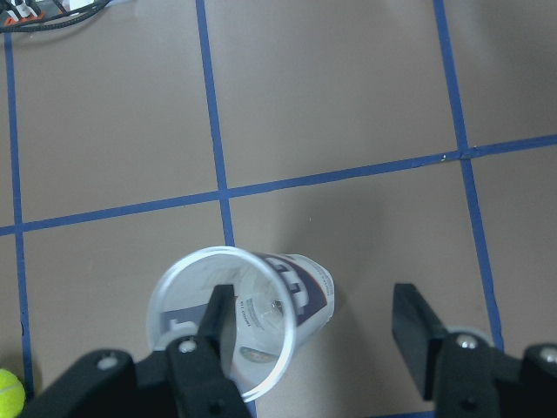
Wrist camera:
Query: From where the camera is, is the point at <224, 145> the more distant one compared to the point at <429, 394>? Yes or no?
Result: Yes
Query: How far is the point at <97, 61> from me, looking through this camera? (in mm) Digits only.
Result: 459
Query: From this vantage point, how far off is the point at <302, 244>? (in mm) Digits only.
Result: 407
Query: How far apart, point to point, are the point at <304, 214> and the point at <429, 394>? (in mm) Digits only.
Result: 296
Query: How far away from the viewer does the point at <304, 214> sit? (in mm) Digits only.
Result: 410
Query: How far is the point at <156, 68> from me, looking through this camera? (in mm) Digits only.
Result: 448
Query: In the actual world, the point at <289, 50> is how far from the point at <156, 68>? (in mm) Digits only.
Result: 148
